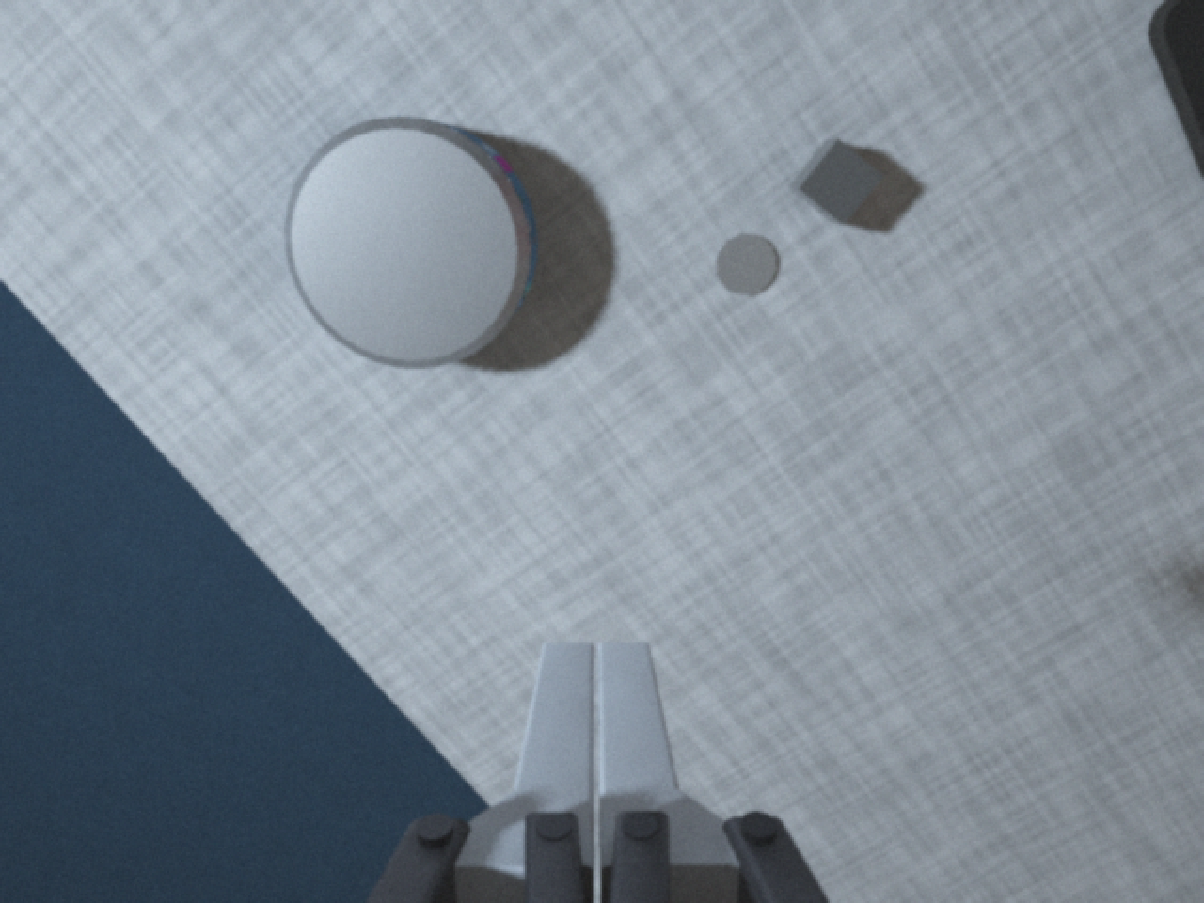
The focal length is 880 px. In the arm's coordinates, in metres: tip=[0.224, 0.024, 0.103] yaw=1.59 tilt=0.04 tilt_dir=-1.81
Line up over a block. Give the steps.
Block: pixel (836, 181)
Spot straight below the gripper: (613, 400)
Error right in the image ≈ 0.077 m
Error up in the image ≈ 0.084 m
Image right, in the arm's axes = (cos(yaw), sin(yaw)) = (cos(1.59), sin(1.59)) = (-0.019, 1.000)
Image up, in the arm's axes = (-sin(yaw), cos(yaw)) = (-1.000, -0.019)
Move = error right × image right + error up × image up = 0.077 × (-0.019, 1.000) + 0.084 × (-1.000, -0.019) = (-0.085, 0.075) m
New position = tip + move = (0.224, 0.024) + (-0.085, 0.075) = (0.139, 0.099) m
Length of the move = √((-0.085)² + 0.075²) = 0.113 m
Already lined up (within 0.02 m)? 0.113 ≥ 0.02, so no
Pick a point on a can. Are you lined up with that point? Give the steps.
Can: pixel (411, 241)
Spot straight below the gripper: (613, 400)
Error right in the image ≈ -0.068 m
Error up in the image ≈ 0.064 m
Image right, in the arm's axes = (cos(yaw), sin(yaw)) = (cos(1.59), sin(1.59)) = (-0.019, 1.000)
Image up, in the arm's axes = (-sin(yaw), cos(yaw)) = (-1.000, -0.019)
Move = error right × image right + error up × image up = -0.068 × (-0.019, 1.000) + 0.064 × (-1.000, -0.019) = (-0.063, -0.069) m
New position = tip + move = (0.224, 0.024) + (-0.063, -0.069) = (0.161, -0.045) m
Length of the move = √((-0.063)² + (-0.069)²) = 0.093 m
Lined up (within 0.02 m)? 0.093 ≥ 0.02, so no
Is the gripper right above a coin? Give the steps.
Coin: pixel (745, 264)
Spot straight below the gripper: (613, 400)
Error right in the image ≈ 0.050 m
Error up in the image ≈ 0.054 m
Image right, in the arm's axes = (cos(yaw), sin(yaw)) = (cos(1.59), sin(1.59)) = (-0.019, 1.000)
Image up, in the arm's axes = (-sin(yaw), cos(yaw)) = (-1.000, -0.019)
Move = error right × image right + error up × image up = 0.050 × (-0.019, 1.000) + 0.054 × (-1.000, -0.019) = (-0.055, 0.049) m
New position = tip + move = (0.224, 0.024) + (-0.055, 0.049) = (0.169, 0.073) m
Length of the move = √((-0.055)² + 0.049²) = 0.074 m
Lined up (within 0.02 m)? 0.074 ≥ 0.02, so no
